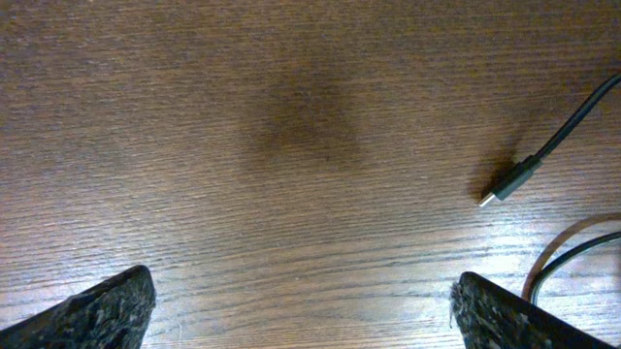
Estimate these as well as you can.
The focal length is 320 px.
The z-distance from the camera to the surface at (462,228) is 5.4 inches.
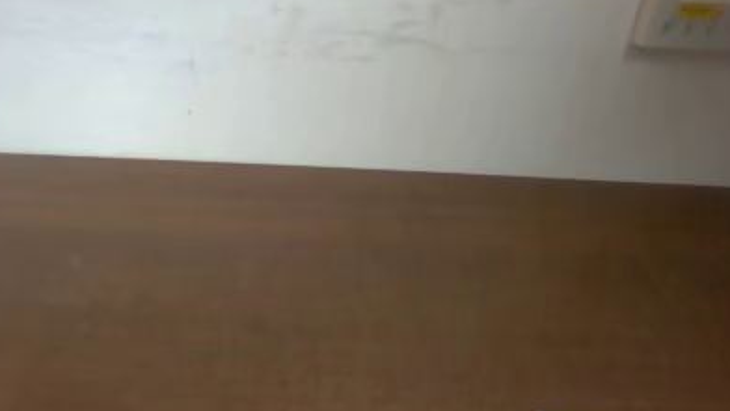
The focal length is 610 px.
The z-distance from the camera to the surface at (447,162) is 25.9 inches.
